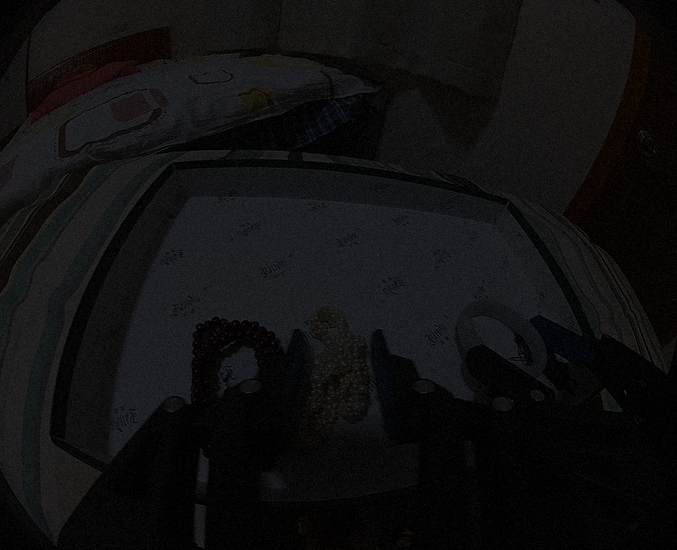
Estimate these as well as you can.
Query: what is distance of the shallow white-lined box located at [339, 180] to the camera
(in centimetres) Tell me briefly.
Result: About 20.5 cm.
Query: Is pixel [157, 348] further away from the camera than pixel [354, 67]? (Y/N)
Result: N
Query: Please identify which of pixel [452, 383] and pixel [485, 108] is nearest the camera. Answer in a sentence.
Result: Pixel [452, 383] is the nearer one.
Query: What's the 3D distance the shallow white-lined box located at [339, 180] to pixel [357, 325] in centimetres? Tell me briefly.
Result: Approximately 12.2 cm.
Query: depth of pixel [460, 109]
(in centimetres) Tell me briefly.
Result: Approximately 61.1 cm.
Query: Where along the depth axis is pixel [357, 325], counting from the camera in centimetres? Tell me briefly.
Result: About 14.5 cm.
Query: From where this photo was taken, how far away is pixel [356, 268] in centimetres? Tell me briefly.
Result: 17.3 cm.
